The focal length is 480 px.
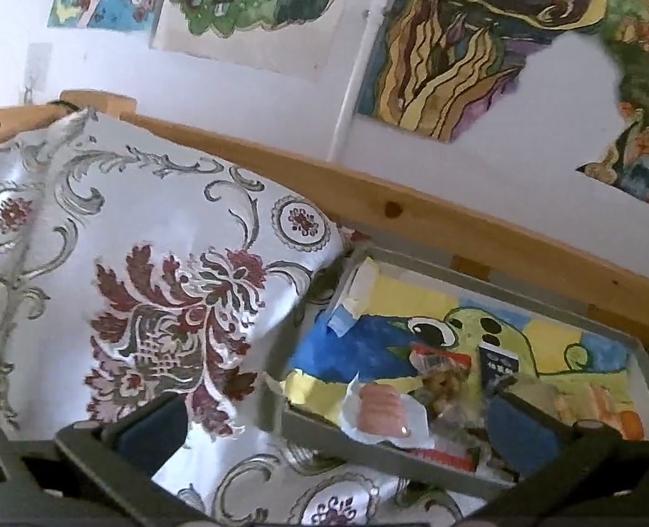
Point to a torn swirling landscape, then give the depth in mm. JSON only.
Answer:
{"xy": [526, 26], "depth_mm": 495}

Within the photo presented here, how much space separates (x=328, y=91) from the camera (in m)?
0.574

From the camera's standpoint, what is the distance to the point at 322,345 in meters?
0.389

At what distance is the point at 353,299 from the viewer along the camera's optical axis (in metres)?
0.464

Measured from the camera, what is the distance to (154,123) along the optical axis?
57.0 cm

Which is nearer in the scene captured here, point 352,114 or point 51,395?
point 51,395

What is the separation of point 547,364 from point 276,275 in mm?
294

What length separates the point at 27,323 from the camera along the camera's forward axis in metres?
0.269

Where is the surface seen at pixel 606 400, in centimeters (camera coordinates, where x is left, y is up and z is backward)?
(-26.1, -12.5, -36.8)

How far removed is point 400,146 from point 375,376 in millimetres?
307

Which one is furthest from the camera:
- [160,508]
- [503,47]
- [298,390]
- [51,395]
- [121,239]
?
[503,47]

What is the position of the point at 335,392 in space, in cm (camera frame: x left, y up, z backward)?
(-0.9, -10.2, -36.4)

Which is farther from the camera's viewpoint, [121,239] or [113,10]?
[113,10]

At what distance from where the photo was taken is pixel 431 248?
536mm

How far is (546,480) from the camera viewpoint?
6.9 cm

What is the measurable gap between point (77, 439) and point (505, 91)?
1.895ft

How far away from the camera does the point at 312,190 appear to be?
1.785ft

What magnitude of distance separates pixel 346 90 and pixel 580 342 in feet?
1.365
